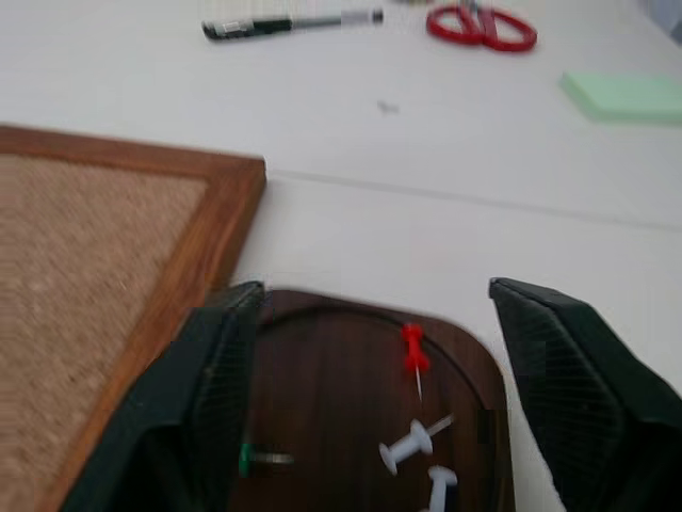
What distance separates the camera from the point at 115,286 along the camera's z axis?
13.9 cm

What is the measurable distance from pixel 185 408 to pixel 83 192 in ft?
0.470

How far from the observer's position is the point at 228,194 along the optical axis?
17.0 cm

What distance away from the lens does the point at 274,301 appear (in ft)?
0.461

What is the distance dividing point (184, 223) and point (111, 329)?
0.049m

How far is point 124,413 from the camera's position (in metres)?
0.059

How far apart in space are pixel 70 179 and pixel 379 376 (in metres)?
0.147

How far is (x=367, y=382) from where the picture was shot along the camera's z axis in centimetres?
12.8

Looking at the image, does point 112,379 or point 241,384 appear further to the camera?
point 112,379

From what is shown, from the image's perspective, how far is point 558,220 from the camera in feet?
0.664

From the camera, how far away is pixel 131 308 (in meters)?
0.133

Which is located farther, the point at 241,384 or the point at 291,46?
the point at 291,46

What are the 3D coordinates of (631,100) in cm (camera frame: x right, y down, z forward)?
(20.3, -10.5, 28.9)

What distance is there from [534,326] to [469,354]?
57mm

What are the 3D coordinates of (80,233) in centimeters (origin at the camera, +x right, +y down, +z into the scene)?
(-9.5, -0.7, 15.3)

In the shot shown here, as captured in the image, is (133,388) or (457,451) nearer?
(133,388)

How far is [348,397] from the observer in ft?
0.409
